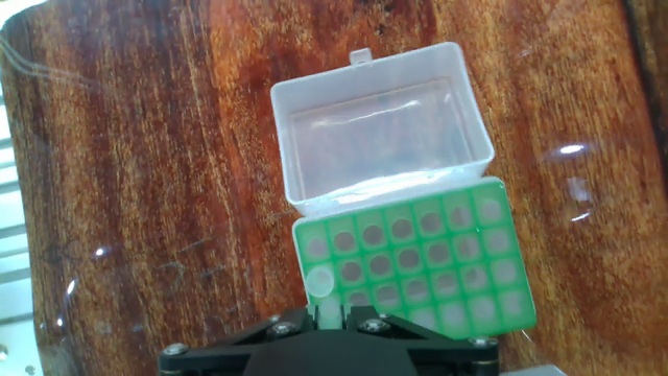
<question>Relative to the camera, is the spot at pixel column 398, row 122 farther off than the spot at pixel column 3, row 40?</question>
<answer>No.</answer>
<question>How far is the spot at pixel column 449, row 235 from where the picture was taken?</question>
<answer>26.2 cm.</answer>
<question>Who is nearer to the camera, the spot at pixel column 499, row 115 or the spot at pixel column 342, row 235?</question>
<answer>The spot at pixel column 342, row 235.</answer>
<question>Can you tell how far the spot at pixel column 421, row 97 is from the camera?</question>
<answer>37.0 cm.</answer>
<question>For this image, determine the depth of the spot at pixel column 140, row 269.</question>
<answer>41.3 cm.</answer>
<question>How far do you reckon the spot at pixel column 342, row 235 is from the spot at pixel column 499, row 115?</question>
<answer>20.4 cm.</answer>
